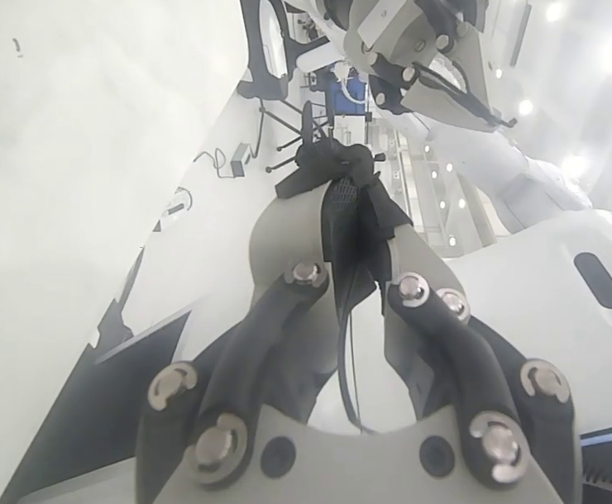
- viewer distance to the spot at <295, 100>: 3637 mm.
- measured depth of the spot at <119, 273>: 394 mm.
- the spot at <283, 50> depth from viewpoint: 2440 mm.
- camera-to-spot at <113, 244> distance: 383 mm.
